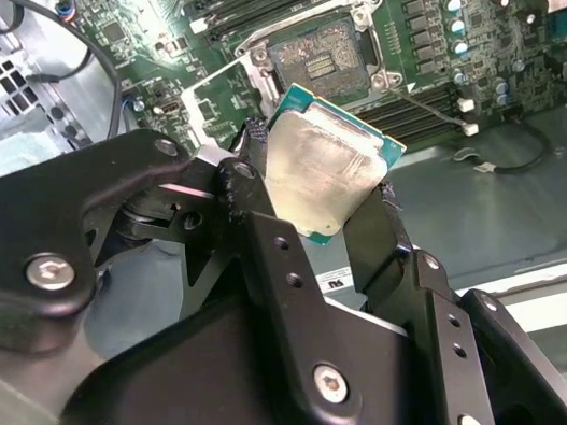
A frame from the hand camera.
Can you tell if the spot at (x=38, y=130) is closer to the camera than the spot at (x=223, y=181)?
no

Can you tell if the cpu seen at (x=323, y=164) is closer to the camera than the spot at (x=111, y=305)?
yes

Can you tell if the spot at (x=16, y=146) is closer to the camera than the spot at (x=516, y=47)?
yes

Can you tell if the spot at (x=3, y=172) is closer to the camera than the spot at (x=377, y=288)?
no

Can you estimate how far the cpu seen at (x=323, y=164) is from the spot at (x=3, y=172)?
213 millimetres

